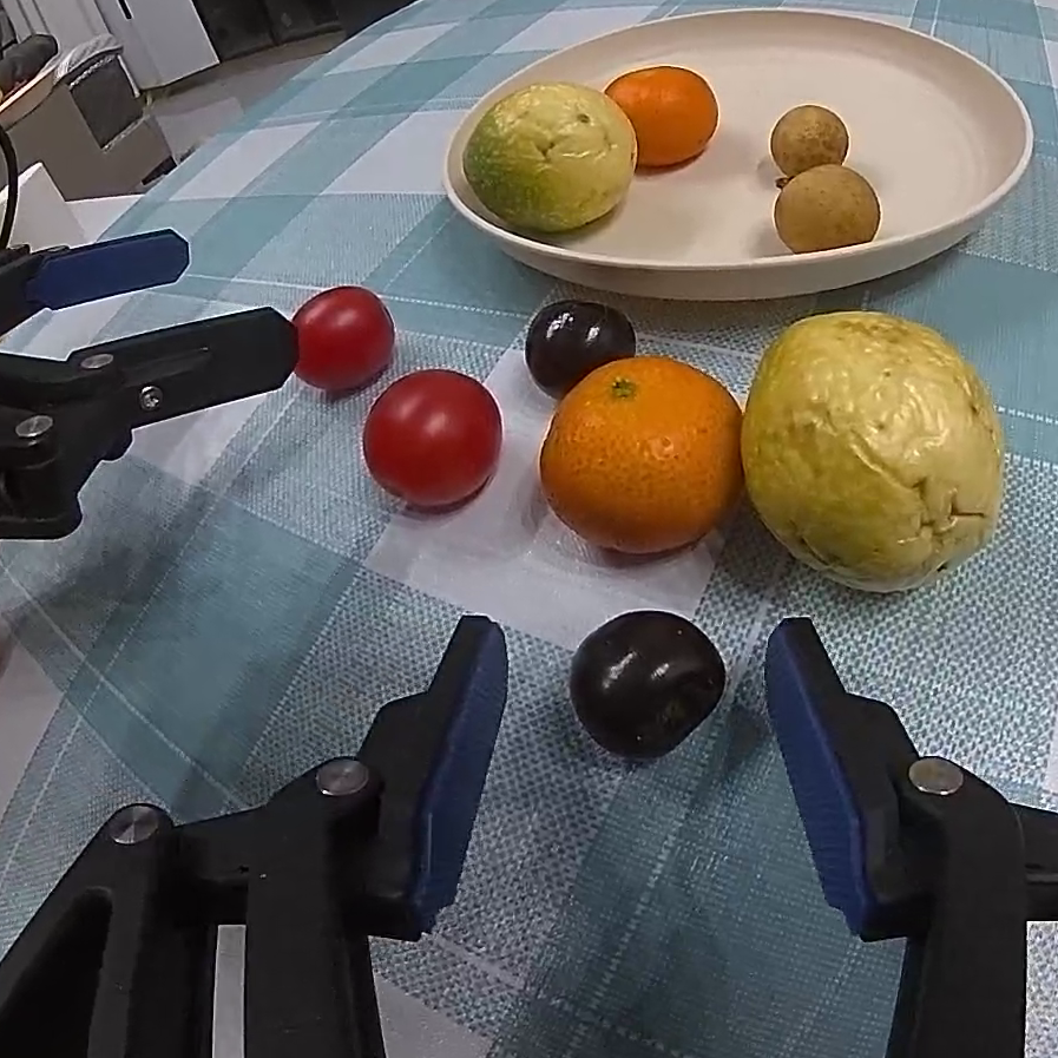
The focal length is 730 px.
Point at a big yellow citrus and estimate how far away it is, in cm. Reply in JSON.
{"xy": [871, 451], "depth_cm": 11.1}
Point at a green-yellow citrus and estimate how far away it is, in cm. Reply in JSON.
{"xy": [549, 158], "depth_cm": 20.2}
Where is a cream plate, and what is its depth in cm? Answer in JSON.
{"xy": [965, 61], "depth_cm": 23.5}
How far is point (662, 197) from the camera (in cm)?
24.0
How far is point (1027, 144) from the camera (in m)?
0.186
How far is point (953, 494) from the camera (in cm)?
11.2
